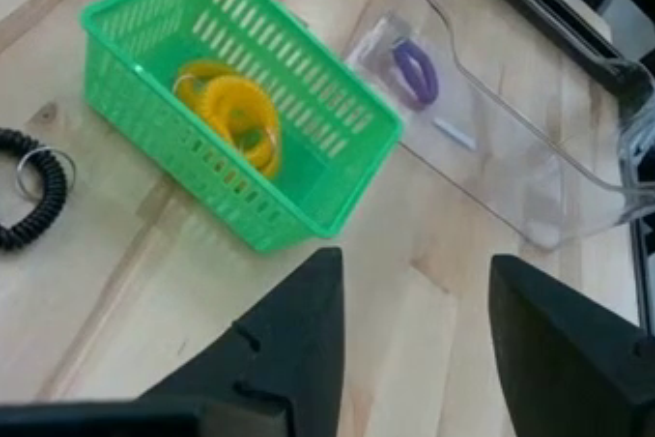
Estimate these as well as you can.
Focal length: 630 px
To spot the small green basket seen at column 198, row 12 near the end of an edge-to-edge sweep of the photo, should the sweep begin at the right or left edge? right
In a horizontally flipped, selfie-style version of this photo, is the small green basket seen at column 198, row 12 on the left or right? right
With col = int(2 * x / width), which index would the black spring keychain seen at column 8, row 142 get, column 0 or column 1? column 0
If the black spring keychain seen at column 8, row 142 and the orange-yellow coiled keychain seen at column 223, row 97 were packed into a tray keeping their left-to-right order from the photo, which end would the orange-yellow coiled keychain seen at column 223, row 97 go in, left or right? right
